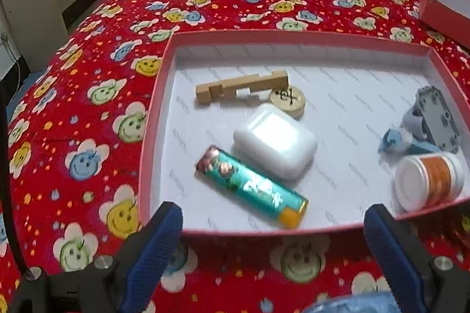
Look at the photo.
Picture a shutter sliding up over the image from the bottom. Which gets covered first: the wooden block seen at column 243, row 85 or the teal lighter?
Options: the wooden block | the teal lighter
the teal lighter
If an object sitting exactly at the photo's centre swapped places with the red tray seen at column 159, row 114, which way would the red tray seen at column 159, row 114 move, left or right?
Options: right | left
right
